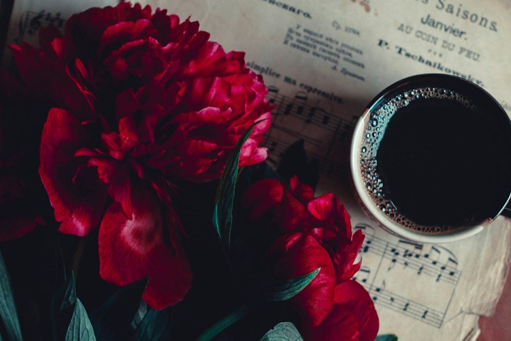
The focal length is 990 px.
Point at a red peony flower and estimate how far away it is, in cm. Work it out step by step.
Location: (138, 132)
Endpoints: (134, 5), (152, 305)
Size in the image = sqrt((152 - 134)**2 + (305 - 5)**2) = 301 px
Actual size ~ 12.8 cm
Depth = focal length * actual size / size in the image = 990 * 12.8 / 301 = 42.1 cm
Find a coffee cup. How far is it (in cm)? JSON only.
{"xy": [439, 160], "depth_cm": 54.2}
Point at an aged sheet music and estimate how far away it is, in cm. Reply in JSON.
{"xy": [319, 90], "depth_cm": 56.7}
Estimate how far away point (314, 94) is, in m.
0.567
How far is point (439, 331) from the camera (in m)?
0.566
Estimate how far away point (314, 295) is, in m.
0.403
